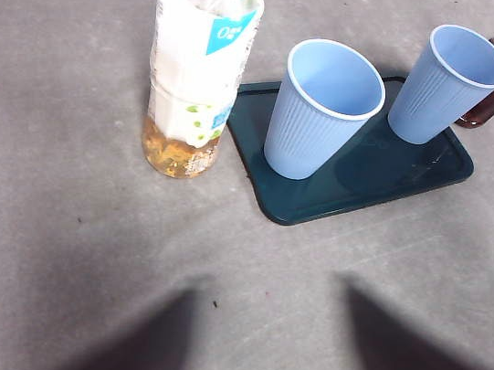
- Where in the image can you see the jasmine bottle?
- (198,67)
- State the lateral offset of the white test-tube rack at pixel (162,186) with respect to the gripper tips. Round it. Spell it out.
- Not in the image
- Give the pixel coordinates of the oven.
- Not in frame
